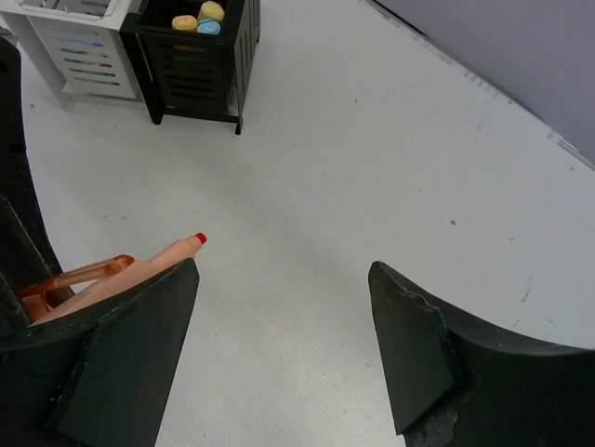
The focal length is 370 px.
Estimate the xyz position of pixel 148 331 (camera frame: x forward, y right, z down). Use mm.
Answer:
(102, -42, 29)

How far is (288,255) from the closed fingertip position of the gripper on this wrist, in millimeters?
247

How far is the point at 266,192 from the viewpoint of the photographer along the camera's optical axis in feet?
1.396

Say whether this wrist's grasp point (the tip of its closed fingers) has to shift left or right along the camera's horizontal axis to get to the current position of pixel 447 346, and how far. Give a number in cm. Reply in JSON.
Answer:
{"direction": "right", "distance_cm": 3.7}

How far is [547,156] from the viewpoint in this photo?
19.33 inches

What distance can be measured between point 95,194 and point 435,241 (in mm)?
390

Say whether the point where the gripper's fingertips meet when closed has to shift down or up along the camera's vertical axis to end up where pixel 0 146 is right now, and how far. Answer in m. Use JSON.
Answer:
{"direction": "up", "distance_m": 0.049}

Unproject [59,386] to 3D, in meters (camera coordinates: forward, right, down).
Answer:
(0.064, -0.042, 0.028)

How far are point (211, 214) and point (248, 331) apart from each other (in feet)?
0.445

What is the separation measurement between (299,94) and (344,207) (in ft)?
0.582

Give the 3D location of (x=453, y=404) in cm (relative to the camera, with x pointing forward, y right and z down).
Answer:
(7.3, 3.1, 3.6)

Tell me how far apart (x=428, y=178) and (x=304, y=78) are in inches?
8.57

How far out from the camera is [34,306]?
153mm

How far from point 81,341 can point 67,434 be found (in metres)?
0.018

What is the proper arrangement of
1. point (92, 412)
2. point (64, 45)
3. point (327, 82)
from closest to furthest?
point (92, 412) < point (64, 45) < point (327, 82)

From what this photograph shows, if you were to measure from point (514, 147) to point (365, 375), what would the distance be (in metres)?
0.369

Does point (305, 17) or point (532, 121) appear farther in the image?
point (305, 17)

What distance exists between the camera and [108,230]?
0.388 meters

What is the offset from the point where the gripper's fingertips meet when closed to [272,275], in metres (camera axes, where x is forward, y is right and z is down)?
(0.236, -0.020, 0.032)

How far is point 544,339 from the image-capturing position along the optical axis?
38.4 cm

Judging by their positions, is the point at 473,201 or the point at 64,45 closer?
the point at 64,45

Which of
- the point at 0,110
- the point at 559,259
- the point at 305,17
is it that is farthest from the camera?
the point at 305,17

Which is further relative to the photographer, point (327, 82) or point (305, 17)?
point (305, 17)

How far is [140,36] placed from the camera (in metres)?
0.343

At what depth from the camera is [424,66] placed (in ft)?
1.772

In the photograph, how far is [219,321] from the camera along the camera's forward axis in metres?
0.360

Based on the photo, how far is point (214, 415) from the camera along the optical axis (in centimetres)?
32.5
